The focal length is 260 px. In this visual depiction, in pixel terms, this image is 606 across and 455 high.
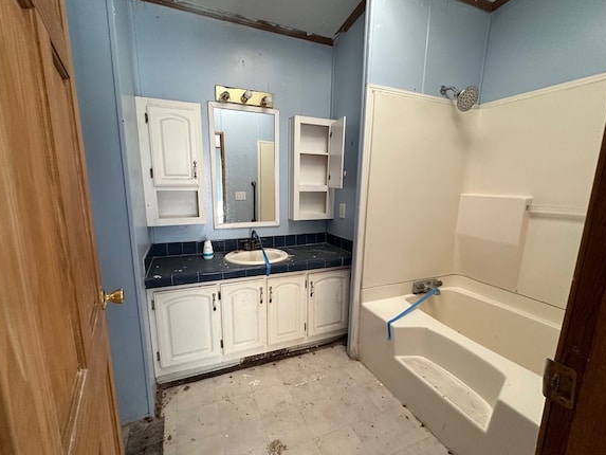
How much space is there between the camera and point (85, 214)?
67cm

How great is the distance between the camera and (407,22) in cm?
175

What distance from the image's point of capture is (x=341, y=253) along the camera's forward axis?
2178 mm

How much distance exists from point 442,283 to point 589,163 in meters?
1.15

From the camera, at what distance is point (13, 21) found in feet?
1.10

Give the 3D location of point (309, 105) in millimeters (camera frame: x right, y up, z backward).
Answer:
(52, 1069, -2293)

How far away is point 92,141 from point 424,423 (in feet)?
7.42

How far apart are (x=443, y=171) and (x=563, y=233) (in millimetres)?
792

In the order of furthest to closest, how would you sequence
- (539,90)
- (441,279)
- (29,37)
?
(441,279), (539,90), (29,37)

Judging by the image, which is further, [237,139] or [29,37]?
[237,139]

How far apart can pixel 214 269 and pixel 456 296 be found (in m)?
1.93

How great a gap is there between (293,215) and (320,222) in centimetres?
38

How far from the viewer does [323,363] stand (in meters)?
1.96

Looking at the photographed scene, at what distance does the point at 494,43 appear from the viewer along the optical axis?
1953mm

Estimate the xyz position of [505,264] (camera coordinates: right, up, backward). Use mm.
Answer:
(1448, -269, -1867)

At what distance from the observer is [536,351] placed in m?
1.66

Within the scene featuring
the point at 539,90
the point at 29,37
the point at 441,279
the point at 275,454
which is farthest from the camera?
the point at 441,279

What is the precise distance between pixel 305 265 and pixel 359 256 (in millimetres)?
404

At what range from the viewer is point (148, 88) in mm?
1799

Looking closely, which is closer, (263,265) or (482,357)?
(482,357)

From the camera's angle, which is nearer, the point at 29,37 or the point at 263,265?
the point at 29,37

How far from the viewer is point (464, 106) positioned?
5.99 ft

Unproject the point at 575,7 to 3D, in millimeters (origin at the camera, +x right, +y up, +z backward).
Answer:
(1558, 1250, -1544)
